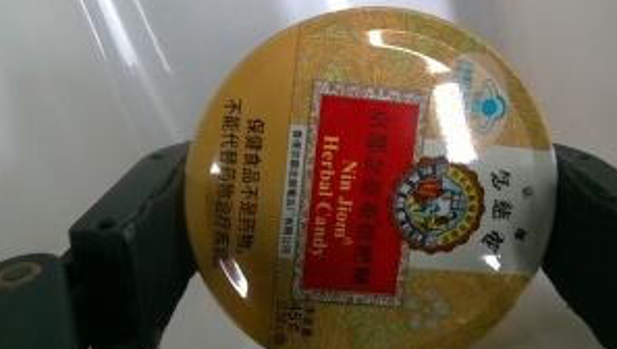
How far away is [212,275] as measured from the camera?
74 mm

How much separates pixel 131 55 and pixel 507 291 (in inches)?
5.81

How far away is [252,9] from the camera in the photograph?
0.17 m

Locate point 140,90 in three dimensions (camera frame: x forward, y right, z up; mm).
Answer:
(169, -63, 32)

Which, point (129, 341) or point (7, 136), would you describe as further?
point (7, 136)

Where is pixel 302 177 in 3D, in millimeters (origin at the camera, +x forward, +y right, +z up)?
(70, -1, 0)

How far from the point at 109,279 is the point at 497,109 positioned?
6.2cm

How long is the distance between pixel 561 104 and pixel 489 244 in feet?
0.49

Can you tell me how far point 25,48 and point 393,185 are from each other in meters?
0.15

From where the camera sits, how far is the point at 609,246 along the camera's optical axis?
6.7cm

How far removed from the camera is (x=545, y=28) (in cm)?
18.1

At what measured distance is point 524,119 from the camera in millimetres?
69

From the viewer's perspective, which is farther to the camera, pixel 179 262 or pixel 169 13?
pixel 169 13

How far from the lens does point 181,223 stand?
0.257ft

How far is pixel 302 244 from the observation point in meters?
0.07

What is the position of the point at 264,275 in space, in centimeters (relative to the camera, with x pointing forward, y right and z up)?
(7.4, -0.7, -1.6)

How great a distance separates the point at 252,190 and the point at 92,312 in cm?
2.8

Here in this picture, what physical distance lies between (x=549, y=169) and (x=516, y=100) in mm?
13

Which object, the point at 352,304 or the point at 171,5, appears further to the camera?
the point at 171,5

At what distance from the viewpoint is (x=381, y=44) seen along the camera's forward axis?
66 mm

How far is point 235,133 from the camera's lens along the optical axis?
68 mm
